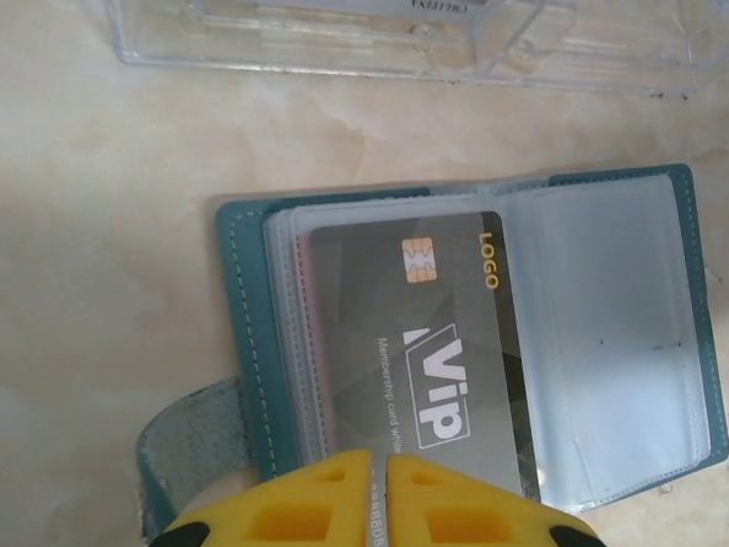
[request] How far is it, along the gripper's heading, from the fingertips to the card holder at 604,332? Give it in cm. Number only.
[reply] 5.9
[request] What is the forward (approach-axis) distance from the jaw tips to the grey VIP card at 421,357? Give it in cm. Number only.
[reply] 3.6
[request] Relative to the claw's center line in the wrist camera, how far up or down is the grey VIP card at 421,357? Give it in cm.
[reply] up by 0.4
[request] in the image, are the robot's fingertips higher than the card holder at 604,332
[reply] no
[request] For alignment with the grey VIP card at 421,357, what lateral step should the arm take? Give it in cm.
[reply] right by 1.1
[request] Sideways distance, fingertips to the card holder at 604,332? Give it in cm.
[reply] right by 6.9
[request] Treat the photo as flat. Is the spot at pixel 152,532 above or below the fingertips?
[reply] below
